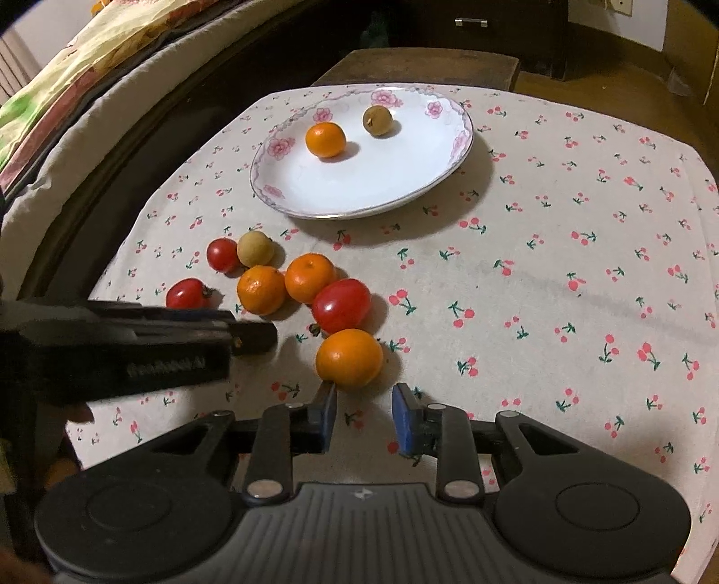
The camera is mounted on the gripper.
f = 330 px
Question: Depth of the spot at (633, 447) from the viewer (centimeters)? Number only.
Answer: 12.8

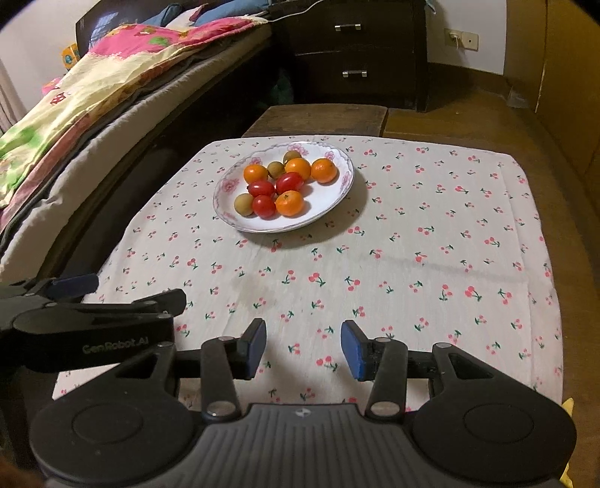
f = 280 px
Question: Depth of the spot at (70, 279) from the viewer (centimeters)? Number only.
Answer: 18.4

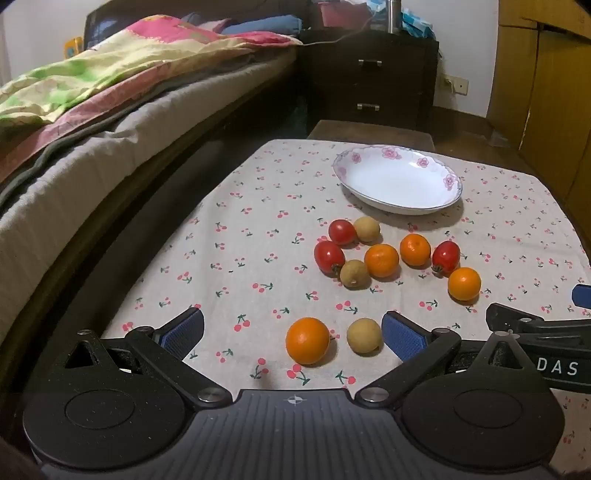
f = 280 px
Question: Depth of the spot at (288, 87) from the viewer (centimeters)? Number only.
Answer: 85.2

